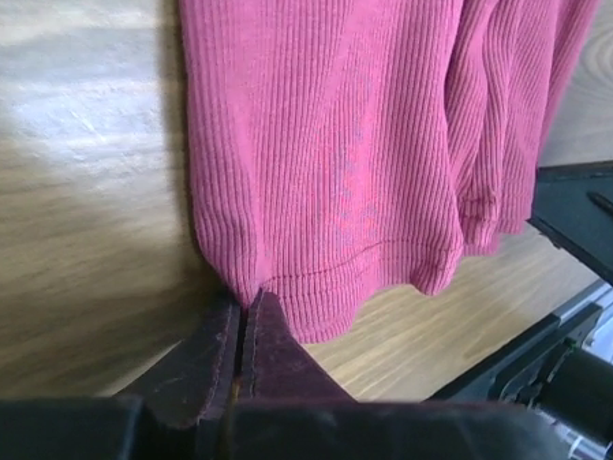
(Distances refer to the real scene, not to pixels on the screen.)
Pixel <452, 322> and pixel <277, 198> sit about 17.6 centimetres from each other.
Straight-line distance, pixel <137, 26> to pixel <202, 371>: 6.6 centimetres.
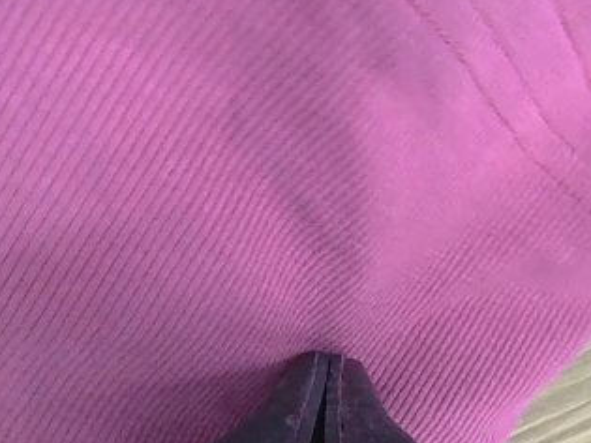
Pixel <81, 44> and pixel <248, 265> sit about 4.3 centimetres from each other.
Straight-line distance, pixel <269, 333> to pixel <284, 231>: 1.9 centimetres.
